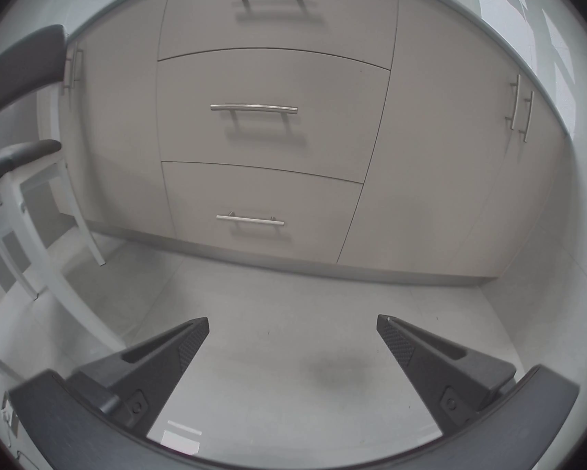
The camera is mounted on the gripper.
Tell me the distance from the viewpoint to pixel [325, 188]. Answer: 35.2 cm
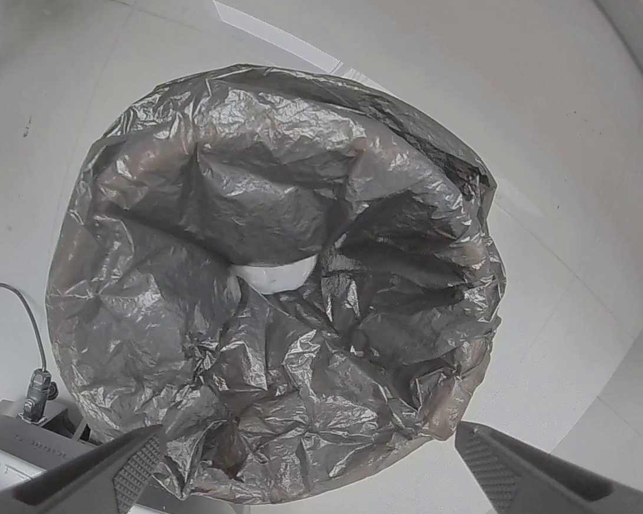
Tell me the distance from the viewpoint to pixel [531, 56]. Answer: 35.5 cm
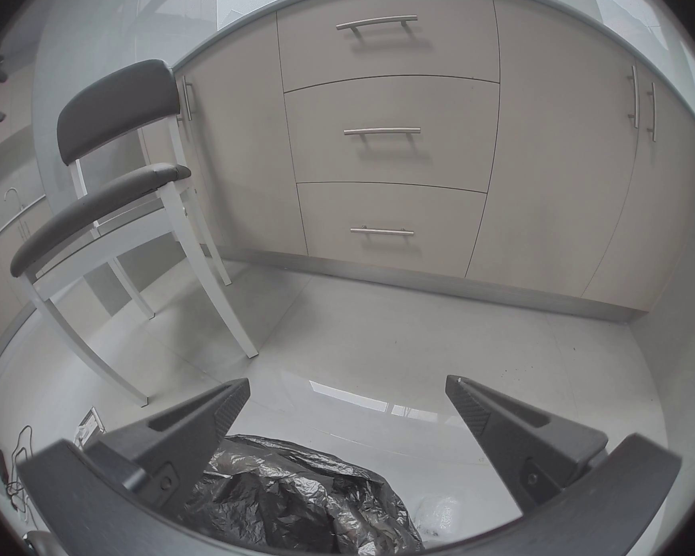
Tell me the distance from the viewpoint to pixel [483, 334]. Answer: 48.6 cm
